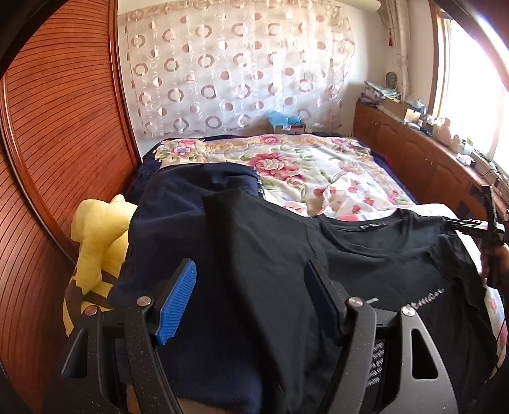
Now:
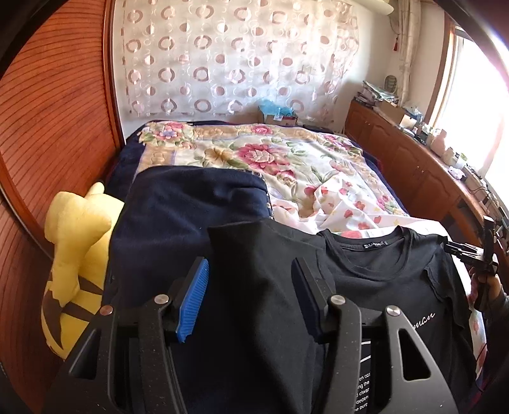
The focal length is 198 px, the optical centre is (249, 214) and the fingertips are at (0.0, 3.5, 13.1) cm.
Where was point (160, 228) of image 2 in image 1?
[169, 207]
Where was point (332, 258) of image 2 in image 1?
[326, 236]
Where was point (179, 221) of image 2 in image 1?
[185, 202]
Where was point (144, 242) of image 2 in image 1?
[156, 218]
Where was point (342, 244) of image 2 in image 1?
[337, 226]
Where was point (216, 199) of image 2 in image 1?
[214, 186]
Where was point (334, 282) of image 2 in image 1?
[326, 256]
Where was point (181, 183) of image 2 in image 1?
[186, 175]
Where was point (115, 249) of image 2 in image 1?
[134, 226]
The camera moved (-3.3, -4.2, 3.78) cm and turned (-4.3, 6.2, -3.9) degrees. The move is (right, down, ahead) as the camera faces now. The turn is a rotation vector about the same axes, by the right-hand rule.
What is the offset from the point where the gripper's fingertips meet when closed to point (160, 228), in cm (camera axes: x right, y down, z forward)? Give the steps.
Match in image 1: (169, 207)
Lens distortion: small
Corrected for the turn = (169, 207) rotated by (4.3, -6.2, 3.9) degrees = (143, 185)
Shift in y = 185 - 228 = -43 px
Pixels from centre = 185 - 214 = -29 px
Depth = (focal length * move down - pixels from centre * move ahead) / shift = (198 * (-4.2) - (-29) * 3.78) / (-43) = (-831.6 - (-109.62)) / (-43) = -721.98 / (-43) = 16.8 cm
Right of the camera: about -8.2 cm
Down from the camera: about 1.3 cm
From the fingertips = (right, down, depth) - fingertips = (-8.2, 1.3, 16.8) - (0.0, 3.5, 13.1) = (-8.2, -2.2, 3.7) cm
Between the fingers? no
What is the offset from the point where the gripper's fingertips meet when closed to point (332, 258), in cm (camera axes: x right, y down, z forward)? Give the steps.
Match in image 1: (326, 236)
Lens distortion: small
Corrected for the turn = (326, 236) rotated by (4.3, -6.2, 3.9) degrees = (301, 225)
Shift in y = 225 - 258 = -33 px
Pixels from centre = 225 - 214 = 11 px
Depth = (focal length * move down - pixels from centre * move ahead) / shift = (198 * (-4.2) - 11 * 3.78) / (-33) = (-831.6 - 41.58) / (-33) = -873.18 / (-33) = 26.5 cm
Right of the camera: about 12.1 cm
Down from the camera: about 6.4 cm
From the fingertips = (right, down, depth) - fingertips = (12.1, 6.4, 26.5) - (0.0, 3.5, 13.1) = (12.1, 2.9, 13.4) cm
Between the fingers? no
